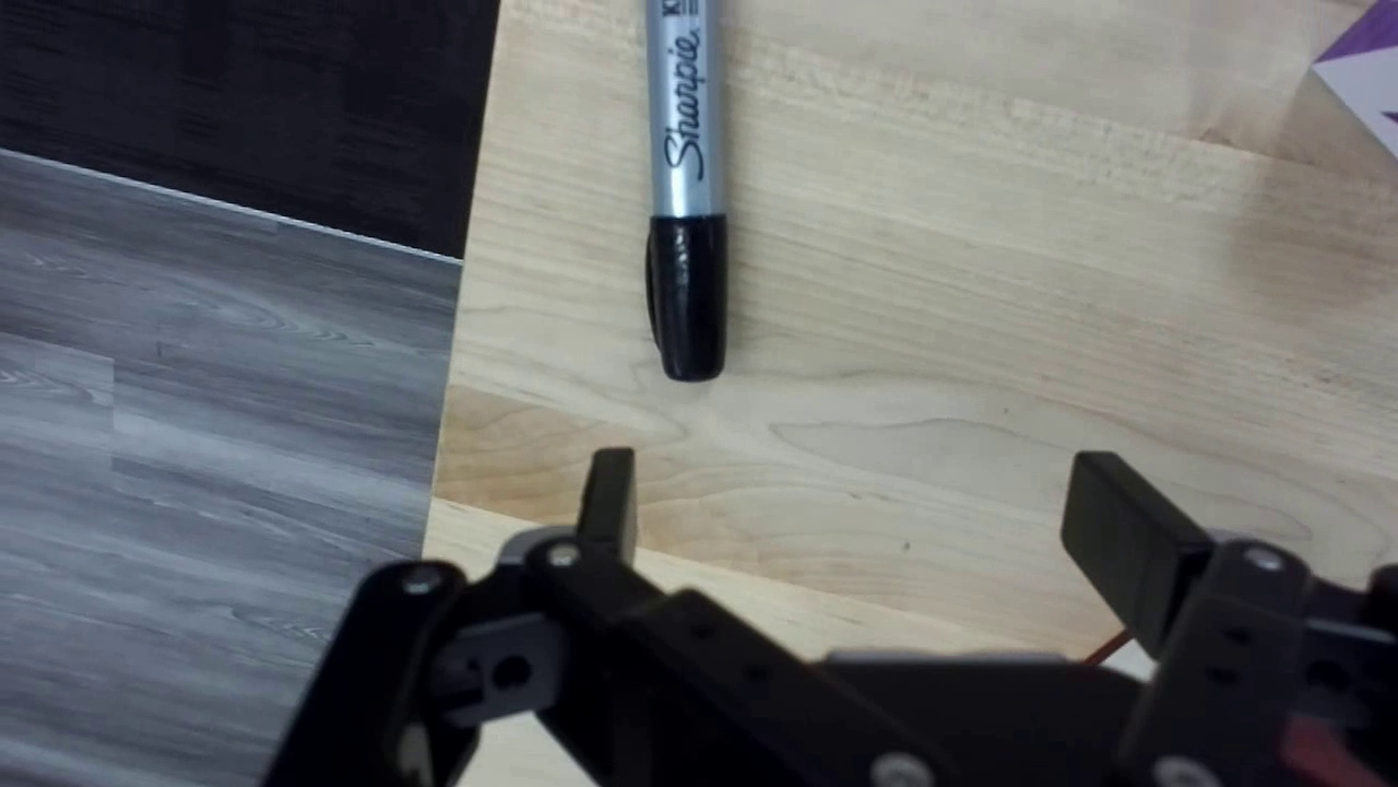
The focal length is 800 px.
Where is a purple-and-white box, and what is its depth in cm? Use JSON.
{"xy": [1357, 67], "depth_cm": 21.4}
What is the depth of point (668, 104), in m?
0.222
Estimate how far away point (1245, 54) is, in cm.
22.7
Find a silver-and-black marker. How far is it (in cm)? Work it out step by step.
Position in the image: (686, 249)
Edges: (653, 190), (724, 190)
Apparent size = 724 - 653 = 71 px
Physical size ≈ 2.0 cm
Depth = focal length · physical size / apparent size = 800 · 2.0 / 71 = 22.5 cm
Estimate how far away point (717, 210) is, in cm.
23.1
